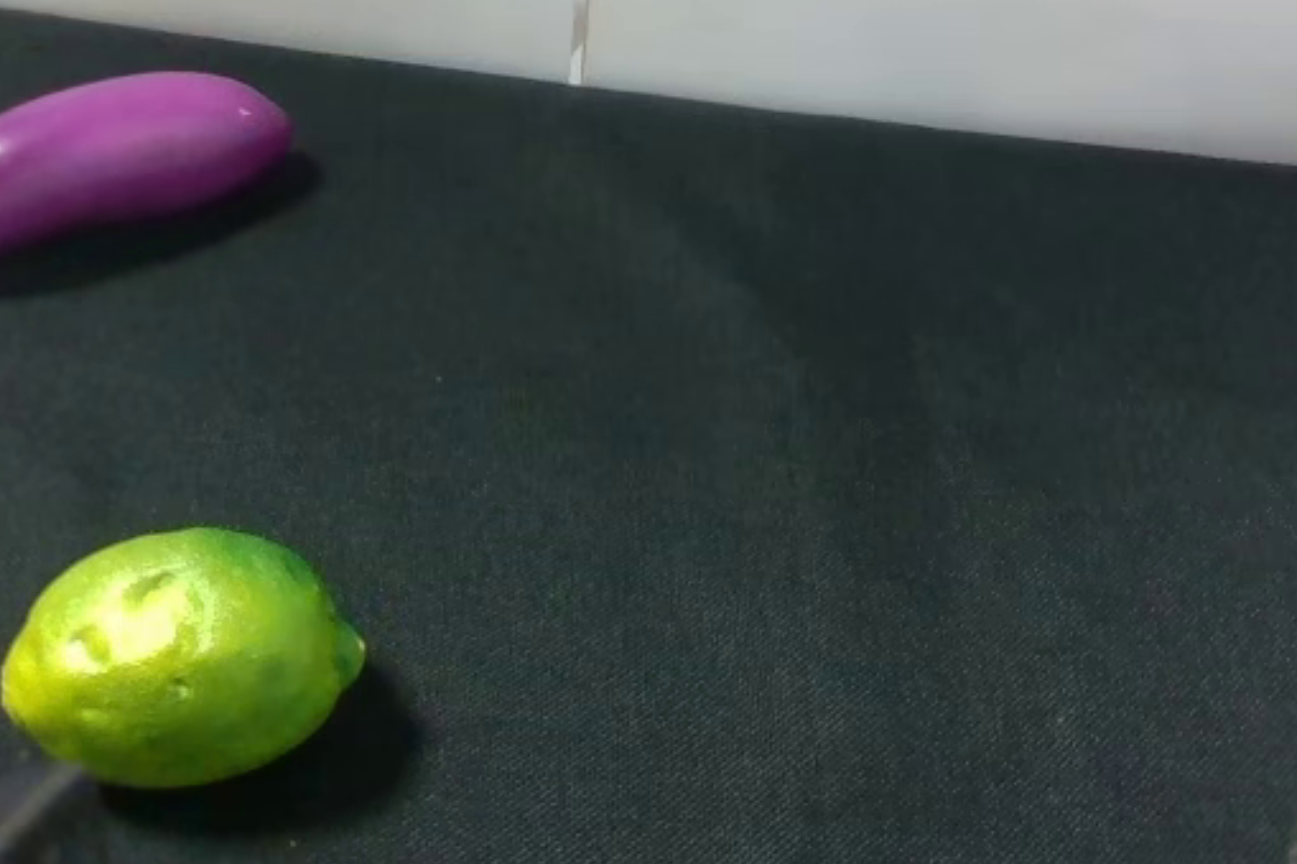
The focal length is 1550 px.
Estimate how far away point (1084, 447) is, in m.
0.545
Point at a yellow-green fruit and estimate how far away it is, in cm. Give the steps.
Location: (179, 656)
Edge pixels: (100, 553), (246, 768)
Apparent size = sqrt((246 - 100)**2 + (768 - 553)**2) = 260 px
Real size ~ 6.6 cm
Distance from the camera = focal length * real size / apparent size = 1550 * 6.6 / 260 = 39.3 cm
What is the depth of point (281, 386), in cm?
51.8
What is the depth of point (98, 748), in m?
0.382
